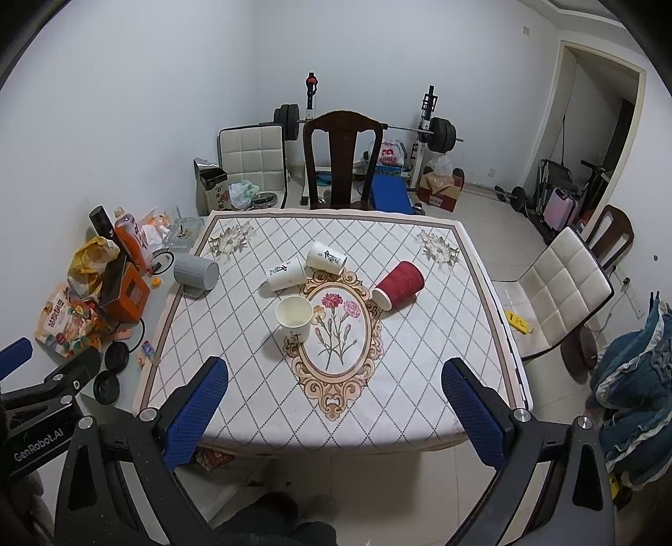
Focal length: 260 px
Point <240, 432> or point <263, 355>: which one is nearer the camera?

point <240, 432>

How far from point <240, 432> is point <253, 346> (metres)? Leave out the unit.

0.191

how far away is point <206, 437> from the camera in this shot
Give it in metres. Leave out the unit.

0.407

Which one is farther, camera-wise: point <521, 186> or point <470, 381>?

point <521, 186>

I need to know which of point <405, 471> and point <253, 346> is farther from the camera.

point <405, 471>

